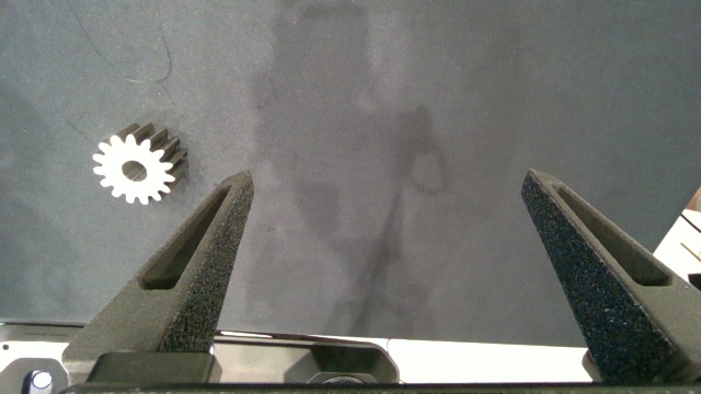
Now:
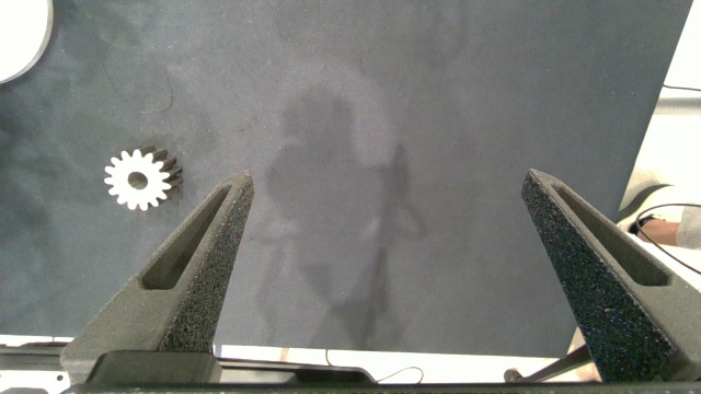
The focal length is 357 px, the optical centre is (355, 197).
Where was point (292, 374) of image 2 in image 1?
[307, 351]
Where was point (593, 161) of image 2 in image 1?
[669, 153]
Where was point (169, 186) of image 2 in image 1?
[172, 178]
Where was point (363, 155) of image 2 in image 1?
[403, 140]
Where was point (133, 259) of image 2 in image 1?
[135, 248]
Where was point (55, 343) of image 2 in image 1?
[60, 320]
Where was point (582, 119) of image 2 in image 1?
[669, 104]
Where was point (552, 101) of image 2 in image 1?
[639, 81]
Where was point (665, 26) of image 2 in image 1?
out of view
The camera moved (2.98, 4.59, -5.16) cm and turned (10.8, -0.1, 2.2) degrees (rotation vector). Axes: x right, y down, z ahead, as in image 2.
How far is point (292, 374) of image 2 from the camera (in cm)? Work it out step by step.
Match in image 1: (307, 351)
Lens distortion: small
With the camera's turn undone = (307, 351) rotated by (-10.8, 0.1, -2.2) degrees = (310, 441)
Shift in y = 441 − 374 = 67 px
Pixels from centre = 441 − 197 = 244 px
Depth = (focal length × move down − pixels from centre × move ahead) / shift = (357 × 4.59 − 244 × (-5.16)) / 67 = (1638.63 − (-1259.04)) / 67 = 2897.67 / 67 = 43.2 cm
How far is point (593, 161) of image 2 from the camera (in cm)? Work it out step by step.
Match in image 1: (669, 153)
Lens distortion: small
With the camera's turn undone = (669, 153) rotated by (-10.8, 0.1, -2.2) degrees = (667, 209)
Shift in x = 667 − 593 = 74 px
Pixels from centre = 667 − 355 = 312 px
Depth = (focal length × move right − pixels from centre × move ahead) / shift = (357 × 2.98 − 312 × (-5.16)) / 74 = (1063.86 − (-1609.92)) / 74 = 2673.78 / 74 = 36.1 cm
